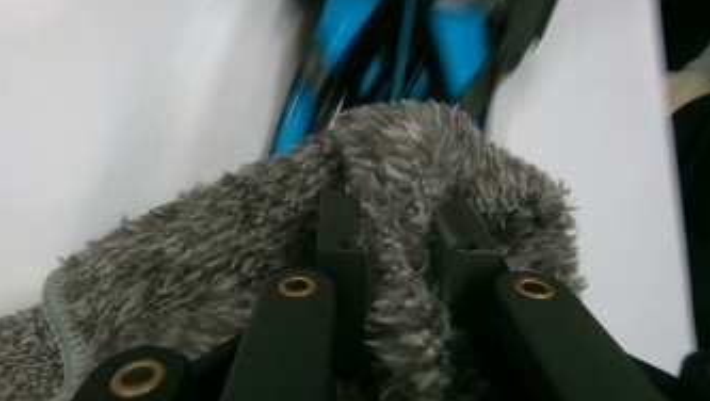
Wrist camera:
### Which is closer to the camera if you compare the spot at (519, 114) and the spot at (689, 220)?
(A) the spot at (689, 220)
(B) the spot at (519, 114)
(B)

### Calculate the distance from the spot at (600, 259) to the spot at (101, 327).
(A) 5.8 in
(B) 12.2 in
(C) 25.7 in
(D) 2.8 in
(A)

### How far are the spot at (529, 227) and the spot at (672, 389) from each other?
(A) 0.8 in
(B) 1.6 in
(C) 0.4 in
(B)

### distance camera the spot at (672, 389)
(A) 3.5 in
(B) 2.3 in
(B)

### The spot at (542, 195) vs the spot at (600, 259): is the first one nearer the camera?
(A) Yes
(B) No
(A)

### Length of the straight line joining the spot at (542, 195) and the spot at (689, 220)?
(A) 40.5 in
(B) 18.7 in
(C) 8.6 in
(C)

### Along the viewing direction, how far away is the spot at (529, 227)?
(A) 1.2 in
(B) 0.7 in
(C) 2.1 in
(D) 3.6 in
(D)

